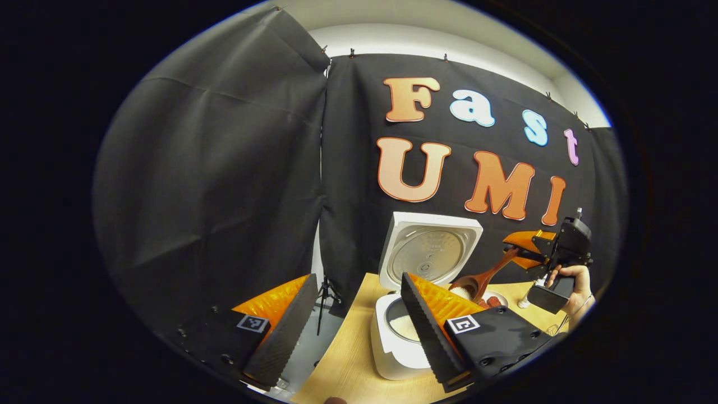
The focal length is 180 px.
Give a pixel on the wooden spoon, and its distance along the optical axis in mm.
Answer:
(483,279), 262 mm

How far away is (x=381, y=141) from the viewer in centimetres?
77.4

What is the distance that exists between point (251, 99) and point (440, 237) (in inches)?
26.32

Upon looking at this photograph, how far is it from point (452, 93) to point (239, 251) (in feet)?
3.697

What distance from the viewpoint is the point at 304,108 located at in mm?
644

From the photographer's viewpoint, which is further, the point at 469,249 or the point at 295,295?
the point at 469,249

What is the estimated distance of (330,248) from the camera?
0.960 m

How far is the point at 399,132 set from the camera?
0.743m

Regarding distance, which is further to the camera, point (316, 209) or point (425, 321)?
point (316, 209)

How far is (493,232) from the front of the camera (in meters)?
0.669

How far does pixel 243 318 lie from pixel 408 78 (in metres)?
1.038

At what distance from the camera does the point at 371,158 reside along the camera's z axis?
825 millimetres

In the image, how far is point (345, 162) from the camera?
2.821ft

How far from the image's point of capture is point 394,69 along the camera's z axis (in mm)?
682

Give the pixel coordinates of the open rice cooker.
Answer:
(401, 342)

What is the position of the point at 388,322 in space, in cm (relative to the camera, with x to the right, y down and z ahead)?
(6.5, 30.8, 31.9)

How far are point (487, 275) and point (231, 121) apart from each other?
28.33 inches

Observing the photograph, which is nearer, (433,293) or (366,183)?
(433,293)

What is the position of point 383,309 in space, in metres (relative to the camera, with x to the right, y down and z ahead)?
(0.058, 0.295, 0.367)
